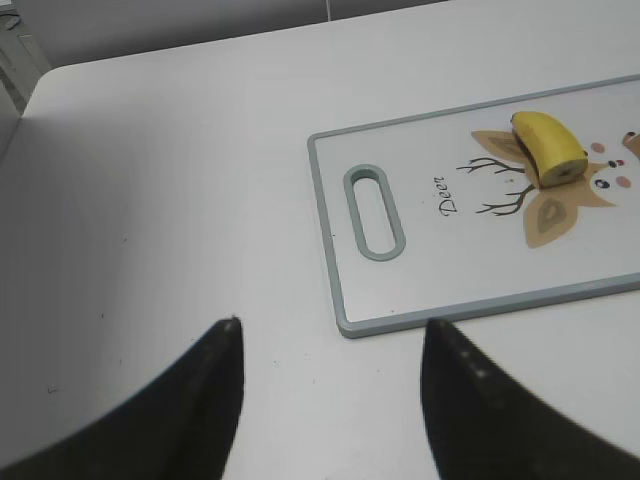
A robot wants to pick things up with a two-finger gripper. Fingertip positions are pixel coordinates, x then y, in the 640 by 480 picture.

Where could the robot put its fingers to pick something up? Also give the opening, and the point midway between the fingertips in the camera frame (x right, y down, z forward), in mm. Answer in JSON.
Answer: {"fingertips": [[501, 153], [590, 159]], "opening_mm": 71, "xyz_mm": [194, -58, 428]}

